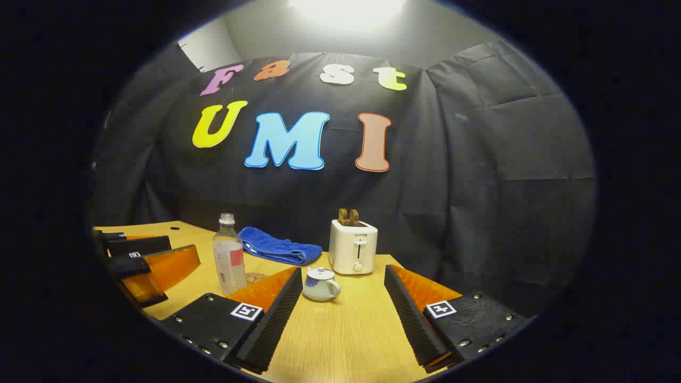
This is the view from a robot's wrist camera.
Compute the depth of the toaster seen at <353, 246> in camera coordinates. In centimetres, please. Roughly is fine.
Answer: Along the camera's viewing axis, the toaster seen at <353, 246> is 44 centimetres out.
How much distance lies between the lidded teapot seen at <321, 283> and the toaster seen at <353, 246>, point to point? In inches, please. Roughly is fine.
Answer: Measured point to point, the lidded teapot seen at <321, 283> and the toaster seen at <353, 246> are 6 inches apart.
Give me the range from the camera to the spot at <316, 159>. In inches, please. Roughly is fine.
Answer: In camera coordinates, the spot at <316, 159> has a depth of 26 inches.
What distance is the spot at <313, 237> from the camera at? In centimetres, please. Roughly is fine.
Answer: The spot at <313, 237> sits 67 centimetres from the camera.
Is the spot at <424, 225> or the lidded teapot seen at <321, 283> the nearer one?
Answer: The spot at <424, 225> and the lidded teapot seen at <321, 283> differ in depth, and the closer of them is the lidded teapot seen at <321, 283>.
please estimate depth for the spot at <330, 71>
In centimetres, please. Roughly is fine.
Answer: The z-distance from the camera to the spot at <330, 71> is 73 centimetres.
